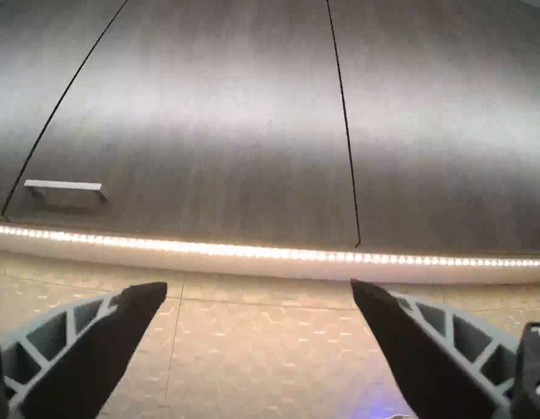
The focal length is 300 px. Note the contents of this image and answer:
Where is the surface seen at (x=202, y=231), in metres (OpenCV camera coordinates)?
(-0.078, 0.025, 0.340)

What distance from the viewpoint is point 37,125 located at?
1.340 feet

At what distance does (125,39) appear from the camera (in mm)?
524

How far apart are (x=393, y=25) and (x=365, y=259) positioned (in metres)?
0.49

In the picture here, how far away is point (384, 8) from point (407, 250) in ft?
1.92

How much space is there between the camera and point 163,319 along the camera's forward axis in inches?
24.23

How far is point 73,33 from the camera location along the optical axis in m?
0.54

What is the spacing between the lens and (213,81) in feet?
1.53

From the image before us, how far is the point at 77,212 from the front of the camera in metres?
0.34

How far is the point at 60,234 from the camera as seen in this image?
0.47 metres

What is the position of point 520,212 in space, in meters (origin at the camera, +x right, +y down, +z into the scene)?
(0.352, 0.004, 0.377)

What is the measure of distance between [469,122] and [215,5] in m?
0.55

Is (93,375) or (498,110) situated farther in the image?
(498,110)

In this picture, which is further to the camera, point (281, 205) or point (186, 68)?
point (186, 68)

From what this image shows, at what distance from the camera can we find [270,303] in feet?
2.11

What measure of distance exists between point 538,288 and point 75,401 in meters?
1.00

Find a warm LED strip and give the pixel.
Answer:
(253, 249)

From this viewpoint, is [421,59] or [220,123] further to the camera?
[421,59]
